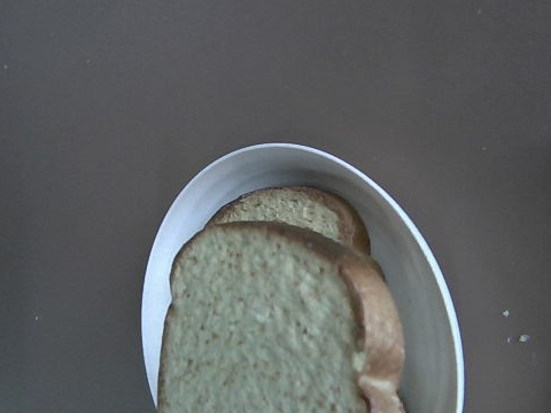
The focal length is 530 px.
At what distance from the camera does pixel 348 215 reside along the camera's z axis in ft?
0.825

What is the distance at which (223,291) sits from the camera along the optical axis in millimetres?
176

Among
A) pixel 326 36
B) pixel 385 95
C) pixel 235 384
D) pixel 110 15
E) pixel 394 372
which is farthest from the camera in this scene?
pixel 110 15

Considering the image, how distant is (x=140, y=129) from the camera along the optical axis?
1.239 ft

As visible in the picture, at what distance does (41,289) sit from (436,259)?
14.19 inches

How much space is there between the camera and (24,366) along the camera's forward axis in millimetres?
489

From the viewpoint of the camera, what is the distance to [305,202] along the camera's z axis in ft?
0.862

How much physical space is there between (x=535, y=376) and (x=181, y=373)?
0.469 ft

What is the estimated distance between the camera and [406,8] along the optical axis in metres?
0.249

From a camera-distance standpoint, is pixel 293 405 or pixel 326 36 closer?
pixel 293 405

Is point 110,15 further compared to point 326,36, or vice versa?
point 110,15

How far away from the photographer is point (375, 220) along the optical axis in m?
0.249

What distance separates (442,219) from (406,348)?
63 mm

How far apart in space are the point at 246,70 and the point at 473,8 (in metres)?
0.135

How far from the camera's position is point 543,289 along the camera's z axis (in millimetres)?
211

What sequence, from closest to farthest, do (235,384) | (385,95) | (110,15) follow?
(235,384) < (385,95) < (110,15)

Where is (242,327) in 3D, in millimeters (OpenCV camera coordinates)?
(-10, 38, 168)

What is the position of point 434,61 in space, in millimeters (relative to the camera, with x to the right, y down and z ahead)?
(73, -67, 241)

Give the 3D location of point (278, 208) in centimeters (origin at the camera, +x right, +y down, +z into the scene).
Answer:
(0.2, 0.1, 27.4)

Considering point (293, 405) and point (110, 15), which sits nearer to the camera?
point (293, 405)

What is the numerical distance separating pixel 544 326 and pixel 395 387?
0.102m

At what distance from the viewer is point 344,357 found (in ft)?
0.466

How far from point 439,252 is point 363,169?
0.184 feet
